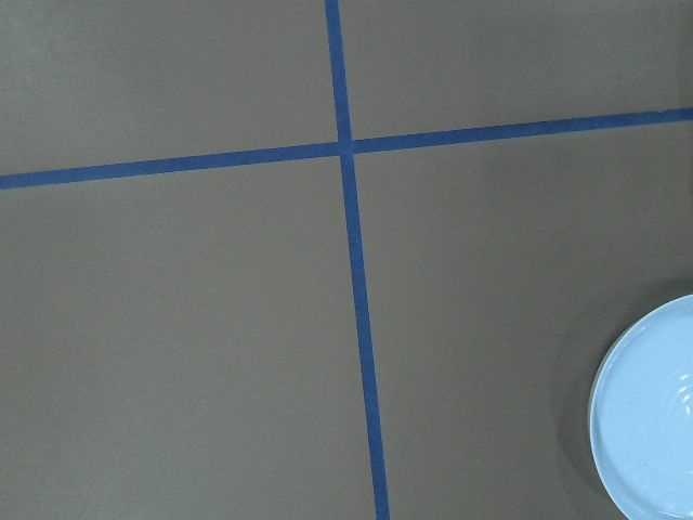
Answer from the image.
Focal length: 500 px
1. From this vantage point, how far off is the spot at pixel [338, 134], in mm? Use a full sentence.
Measured from the camera, the spot at pixel [338, 134] is 368 millimetres away.
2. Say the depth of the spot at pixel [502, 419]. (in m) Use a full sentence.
Measured from the camera, the spot at pixel [502, 419] is 0.372 metres away.
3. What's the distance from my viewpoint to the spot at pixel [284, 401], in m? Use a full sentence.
The distance from the camera to the spot at pixel [284, 401] is 0.369 metres.
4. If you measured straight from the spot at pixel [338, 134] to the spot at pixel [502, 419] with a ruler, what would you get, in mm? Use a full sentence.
Measured in 3D, the distance from the spot at pixel [338, 134] to the spot at pixel [502, 419] is 243 millimetres.
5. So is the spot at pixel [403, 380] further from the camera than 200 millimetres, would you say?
yes
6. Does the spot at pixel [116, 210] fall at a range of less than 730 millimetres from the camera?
yes
